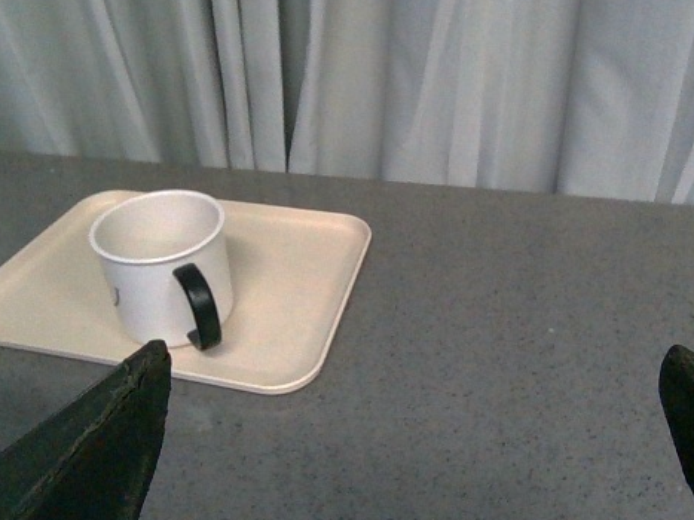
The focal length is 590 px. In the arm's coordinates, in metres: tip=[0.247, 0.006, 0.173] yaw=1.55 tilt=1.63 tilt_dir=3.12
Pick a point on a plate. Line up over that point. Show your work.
Plate: at (294, 296)
Going straight down, the gripper lands: below the picture
Offset right in the picture ≈ -0.074 m
Offset up in the picture ≈ 0.332 m
Picture right, in the arm's axes = (cos(yaw), sin(yaw)) = (cos(1.55), sin(1.55)) = (0.021, 1.000)
Picture up, in the arm's axes = (-sin(yaw), cos(yaw)) = (-1.000, 0.021)
Move = offset right × picture right + offset up × picture up = -0.074 × (0.021, 1.000) + 0.332 × (-1.000, 0.021) = (-0.334, -0.067) m
Target = tip + move = (0.247, 0.006) + (-0.334, -0.067) = (-0.087, -0.061) m
Distance to move = √((-0.334)² + (-0.067)²) = 0.341 m
Lined up to begin with (within 0.02 m)? 0.341 ≥ 0.02, so no
